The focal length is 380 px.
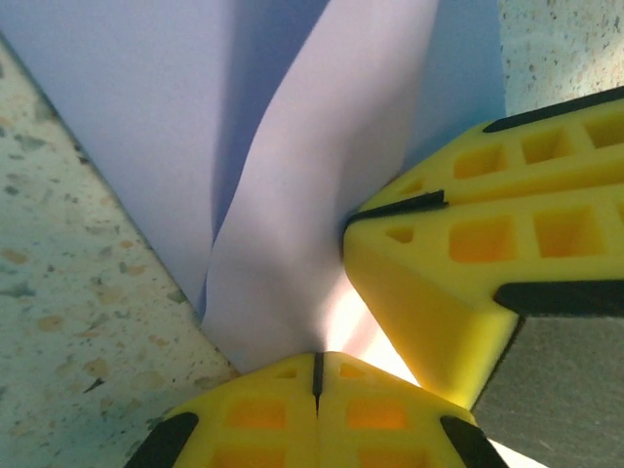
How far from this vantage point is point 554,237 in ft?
0.20

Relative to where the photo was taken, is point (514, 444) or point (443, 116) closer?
point (514, 444)

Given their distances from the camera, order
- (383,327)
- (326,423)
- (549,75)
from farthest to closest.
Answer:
(549,75)
(383,327)
(326,423)

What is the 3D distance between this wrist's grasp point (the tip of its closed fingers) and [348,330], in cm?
1.3

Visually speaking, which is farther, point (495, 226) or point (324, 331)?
point (324, 331)

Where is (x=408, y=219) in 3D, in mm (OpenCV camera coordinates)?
(18, -3, 73)

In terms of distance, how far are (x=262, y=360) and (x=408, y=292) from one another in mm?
37

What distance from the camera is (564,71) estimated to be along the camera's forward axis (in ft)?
0.41

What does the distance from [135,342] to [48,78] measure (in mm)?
43

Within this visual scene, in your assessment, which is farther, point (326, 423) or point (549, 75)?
point (549, 75)

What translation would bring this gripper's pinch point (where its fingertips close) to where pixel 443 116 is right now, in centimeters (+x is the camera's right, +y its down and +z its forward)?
(3.2, -6.4, 0.2)

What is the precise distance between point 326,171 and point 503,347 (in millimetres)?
46

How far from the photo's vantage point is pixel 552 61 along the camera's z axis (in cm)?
11.9

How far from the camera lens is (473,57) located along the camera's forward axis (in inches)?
3.77

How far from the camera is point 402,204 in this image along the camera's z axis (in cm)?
7.6

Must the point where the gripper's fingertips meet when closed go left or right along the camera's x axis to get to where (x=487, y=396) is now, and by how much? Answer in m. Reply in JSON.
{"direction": "right", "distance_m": 0.028}

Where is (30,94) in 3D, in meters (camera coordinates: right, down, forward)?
(-0.036, -0.018, 0.049)

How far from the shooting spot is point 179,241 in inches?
2.57

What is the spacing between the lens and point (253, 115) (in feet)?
0.22

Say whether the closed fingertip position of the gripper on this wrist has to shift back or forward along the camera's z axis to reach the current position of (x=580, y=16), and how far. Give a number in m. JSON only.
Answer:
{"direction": "forward", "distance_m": 0.027}

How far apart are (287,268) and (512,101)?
0.09m

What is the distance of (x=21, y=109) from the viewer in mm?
49

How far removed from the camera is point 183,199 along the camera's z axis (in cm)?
6.4

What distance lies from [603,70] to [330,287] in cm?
13.8

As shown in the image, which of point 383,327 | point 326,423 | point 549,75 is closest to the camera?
point 326,423

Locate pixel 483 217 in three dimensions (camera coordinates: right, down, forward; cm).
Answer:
(2.9, -0.3, 6.4)

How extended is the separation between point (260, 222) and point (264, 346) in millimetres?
28
